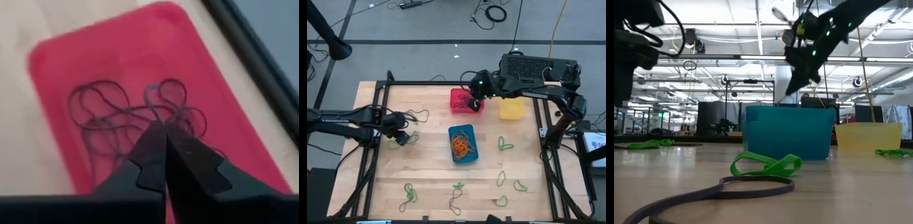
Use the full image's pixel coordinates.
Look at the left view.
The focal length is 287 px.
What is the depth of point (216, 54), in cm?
29.0
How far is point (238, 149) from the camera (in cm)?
21.7
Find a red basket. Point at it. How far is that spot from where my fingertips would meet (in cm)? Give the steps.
Where the fingertips would meet: pixel (165, 134), depth ≈ 10.9 cm
Red basket: pixel (66, 59), depth ≈ 23.0 cm
Ahead = object depth - fingertip depth = 23.0 - 10.9 = 12.1 cm
Right of the fingertips ≈ -6.8 cm
Down from the fingertips ≈ -4.0 cm
Total distance = √(ahead² + right² + down²) = √(12.1² + (-6.8)² + (-4.0)²) = 14.4 cm
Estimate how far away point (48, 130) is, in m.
0.248
